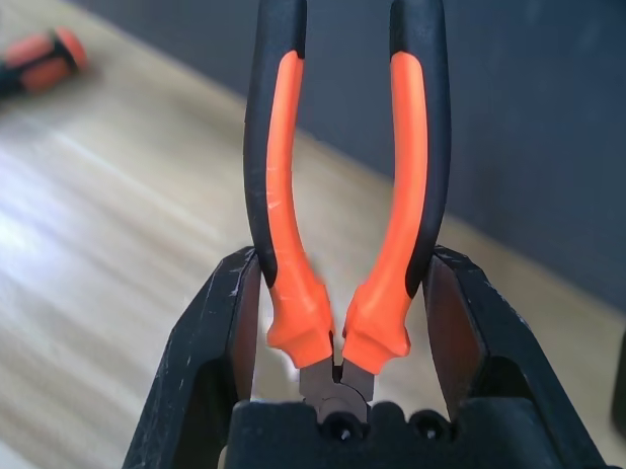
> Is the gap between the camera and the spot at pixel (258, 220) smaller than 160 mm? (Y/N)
Y
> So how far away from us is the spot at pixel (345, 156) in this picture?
11 in
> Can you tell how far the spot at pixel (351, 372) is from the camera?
5 in
